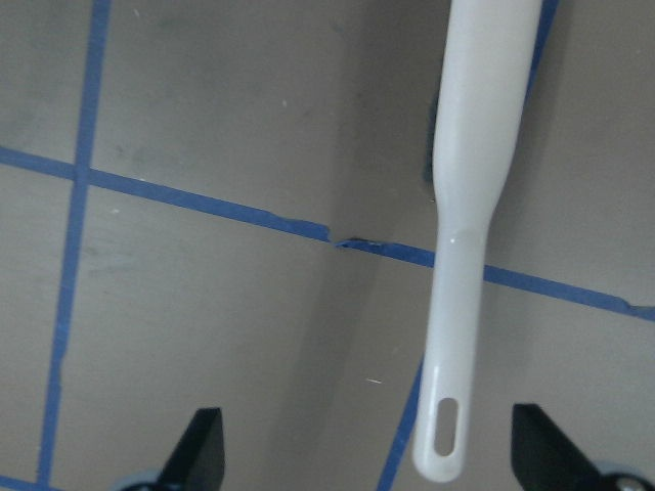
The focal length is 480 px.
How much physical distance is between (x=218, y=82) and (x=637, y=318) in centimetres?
29.1

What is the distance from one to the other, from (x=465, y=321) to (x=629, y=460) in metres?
0.186

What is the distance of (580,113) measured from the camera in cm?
26.4

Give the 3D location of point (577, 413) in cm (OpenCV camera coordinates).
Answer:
(16.5, 11.0, 31.3)

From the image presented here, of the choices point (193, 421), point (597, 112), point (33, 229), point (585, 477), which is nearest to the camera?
point (585, 477)

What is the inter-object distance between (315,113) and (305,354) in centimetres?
15.2

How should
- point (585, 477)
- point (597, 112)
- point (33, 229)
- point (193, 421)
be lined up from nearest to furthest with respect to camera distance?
point (585, 477)
point (193, 421)
point (597, 112)
point (33, 229)

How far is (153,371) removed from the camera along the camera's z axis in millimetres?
317

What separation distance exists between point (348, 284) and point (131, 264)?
13.7 cm

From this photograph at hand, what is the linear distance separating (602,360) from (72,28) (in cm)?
37.5

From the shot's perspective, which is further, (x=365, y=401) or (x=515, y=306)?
(x=365, y=401)

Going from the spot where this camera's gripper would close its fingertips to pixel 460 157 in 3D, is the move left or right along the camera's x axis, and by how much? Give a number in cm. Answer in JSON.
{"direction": "right", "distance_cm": 5.1}

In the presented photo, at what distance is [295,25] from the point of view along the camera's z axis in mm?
260

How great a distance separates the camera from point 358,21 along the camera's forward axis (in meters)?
0.258

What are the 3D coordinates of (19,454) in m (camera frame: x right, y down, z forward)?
(-0.221, 0.149, 0.338)

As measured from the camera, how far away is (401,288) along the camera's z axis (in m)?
0.296

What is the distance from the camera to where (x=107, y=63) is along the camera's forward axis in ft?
0.880

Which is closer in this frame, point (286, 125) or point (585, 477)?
point (585, 477)

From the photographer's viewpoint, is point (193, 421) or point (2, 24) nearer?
point (193, 421)

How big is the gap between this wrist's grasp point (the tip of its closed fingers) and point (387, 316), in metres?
0.143

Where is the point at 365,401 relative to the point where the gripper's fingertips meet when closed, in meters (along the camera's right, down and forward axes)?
(0.013, 0.045, 0.157)

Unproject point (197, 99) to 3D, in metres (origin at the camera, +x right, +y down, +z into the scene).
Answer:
(-0.075, -0.084, 0.272)

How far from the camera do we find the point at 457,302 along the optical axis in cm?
24.5

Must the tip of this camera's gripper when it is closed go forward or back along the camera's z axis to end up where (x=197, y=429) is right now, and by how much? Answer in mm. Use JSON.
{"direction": "back", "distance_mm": 29}

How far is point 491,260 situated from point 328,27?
16.5cm

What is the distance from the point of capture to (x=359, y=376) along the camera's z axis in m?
0.313

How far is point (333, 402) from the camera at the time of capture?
0.318 m
